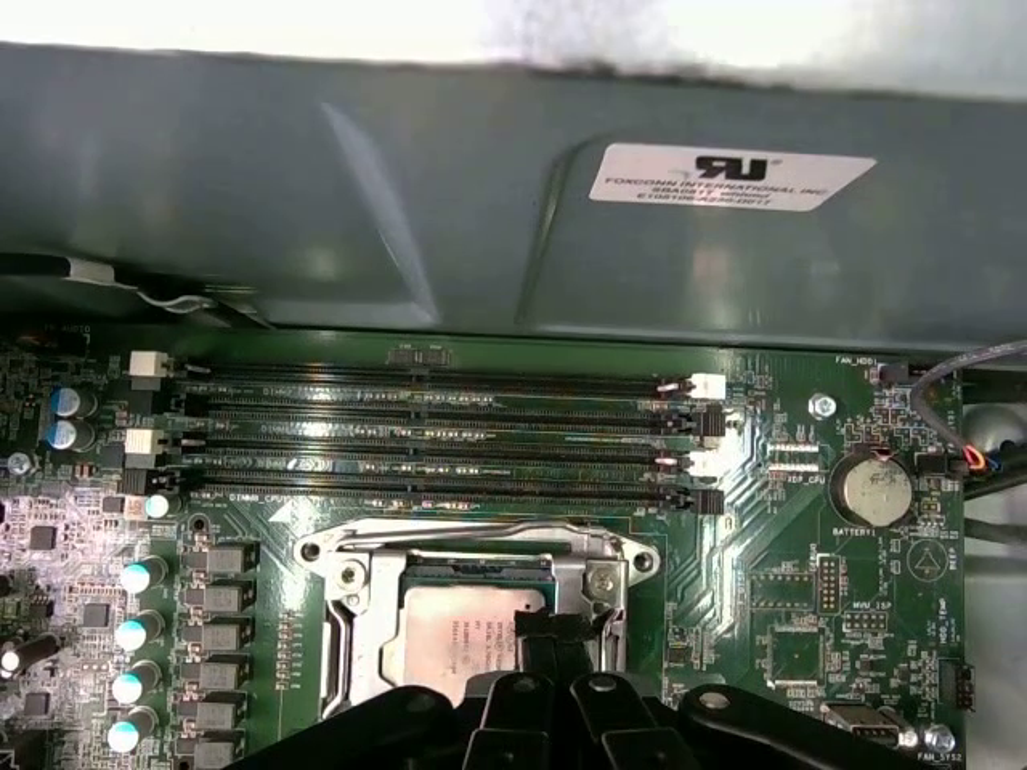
the coin battery est. width: 2.3 cm
estimated depth of the coin battery: 17.9 cm
measured depth of the cpu cover: 17.4 cm
